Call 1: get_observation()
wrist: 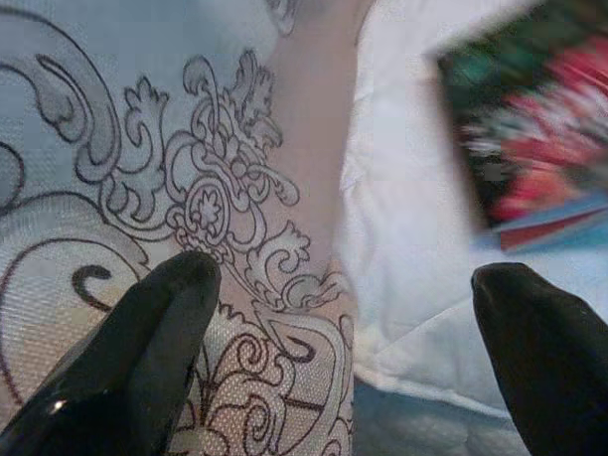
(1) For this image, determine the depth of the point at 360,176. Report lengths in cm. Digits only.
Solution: 29.7
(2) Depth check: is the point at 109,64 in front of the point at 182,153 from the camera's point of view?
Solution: Yes
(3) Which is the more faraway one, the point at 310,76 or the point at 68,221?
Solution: point at 310,76
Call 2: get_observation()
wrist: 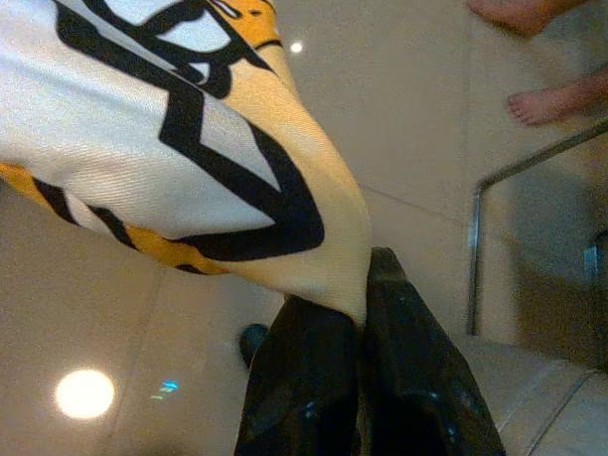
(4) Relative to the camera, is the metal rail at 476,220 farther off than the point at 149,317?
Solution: Yes
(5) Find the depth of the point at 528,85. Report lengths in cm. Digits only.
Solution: 104.5
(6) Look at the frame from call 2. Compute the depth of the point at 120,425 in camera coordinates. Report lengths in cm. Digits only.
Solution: 56.6
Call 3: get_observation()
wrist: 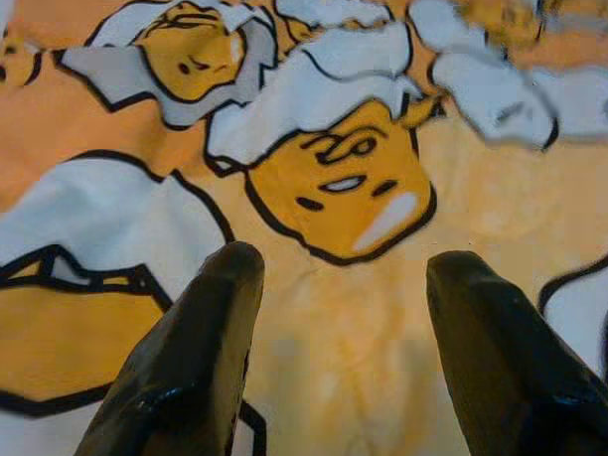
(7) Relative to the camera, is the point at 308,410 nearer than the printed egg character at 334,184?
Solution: Yes
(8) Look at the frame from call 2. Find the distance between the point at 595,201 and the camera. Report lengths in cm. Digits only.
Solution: 102.8
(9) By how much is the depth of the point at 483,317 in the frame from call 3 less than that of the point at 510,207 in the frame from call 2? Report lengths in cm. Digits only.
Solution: 83.9
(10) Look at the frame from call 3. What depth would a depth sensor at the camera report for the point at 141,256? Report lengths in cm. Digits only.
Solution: 19.1
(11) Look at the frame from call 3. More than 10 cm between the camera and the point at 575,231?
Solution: Yes
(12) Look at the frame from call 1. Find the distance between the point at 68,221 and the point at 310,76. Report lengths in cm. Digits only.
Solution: 24.5
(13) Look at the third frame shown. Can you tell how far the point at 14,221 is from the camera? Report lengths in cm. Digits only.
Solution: 18.6
